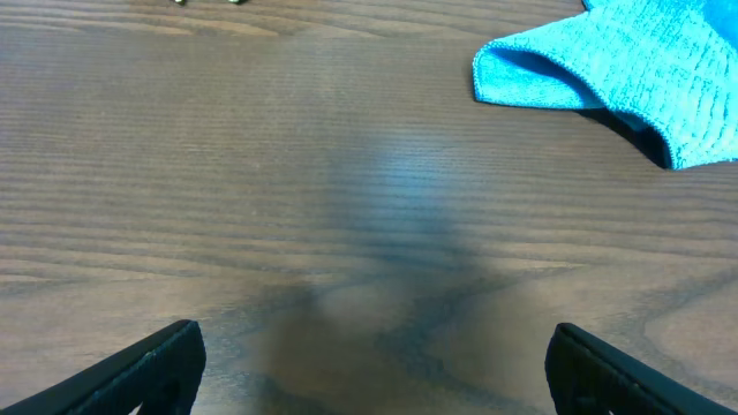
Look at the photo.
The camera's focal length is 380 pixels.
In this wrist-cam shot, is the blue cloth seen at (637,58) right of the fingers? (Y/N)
Y

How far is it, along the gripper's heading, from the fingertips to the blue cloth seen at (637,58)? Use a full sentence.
In the gripper's forward direction, the gap from the tips to the blue cloth seen at (637,58) measures 217 mm.

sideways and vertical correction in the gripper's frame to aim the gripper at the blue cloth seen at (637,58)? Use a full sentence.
The alignment correction needed for the blue cloth seen at (637,58) in the gripper's own frame is 191 mm to the right and 52 mm up.

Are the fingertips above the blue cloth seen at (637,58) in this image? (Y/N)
N.

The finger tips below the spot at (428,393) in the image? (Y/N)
N.

